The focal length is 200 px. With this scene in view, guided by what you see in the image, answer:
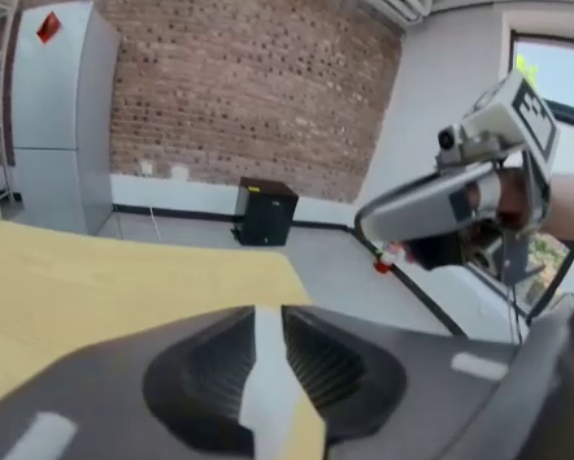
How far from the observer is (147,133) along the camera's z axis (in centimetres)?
120.3

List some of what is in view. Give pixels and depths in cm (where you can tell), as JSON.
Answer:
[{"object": "grey fridge", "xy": [60, 116]}, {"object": "black cabinet", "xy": [265, 213], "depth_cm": 150.3}, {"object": "white sheet", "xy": [268, 385], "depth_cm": 17.1}]

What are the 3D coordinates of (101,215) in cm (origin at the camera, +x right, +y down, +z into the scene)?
(-142.4, -8.2, 113.3)

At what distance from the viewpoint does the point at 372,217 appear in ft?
0.41

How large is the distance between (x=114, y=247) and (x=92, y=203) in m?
1.29

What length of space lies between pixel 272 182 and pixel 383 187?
47.37 inches

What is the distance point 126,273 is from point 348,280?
1.59 metres

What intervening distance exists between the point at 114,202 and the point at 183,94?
1113mm

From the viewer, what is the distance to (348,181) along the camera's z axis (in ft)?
6.94

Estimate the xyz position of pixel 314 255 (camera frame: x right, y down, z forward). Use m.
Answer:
(0.253, 0.230, 1.775)

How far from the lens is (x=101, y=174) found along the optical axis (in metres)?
1.05

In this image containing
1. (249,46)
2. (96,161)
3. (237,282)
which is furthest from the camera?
(249,46)

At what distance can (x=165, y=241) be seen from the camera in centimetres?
132.1

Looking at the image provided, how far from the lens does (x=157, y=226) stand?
1.42m

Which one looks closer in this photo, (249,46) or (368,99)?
(249,46)

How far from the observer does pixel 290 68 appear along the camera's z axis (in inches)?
51.45

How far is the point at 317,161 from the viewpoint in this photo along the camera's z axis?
6.115ft

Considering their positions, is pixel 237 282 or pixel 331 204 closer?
pixel 237 282
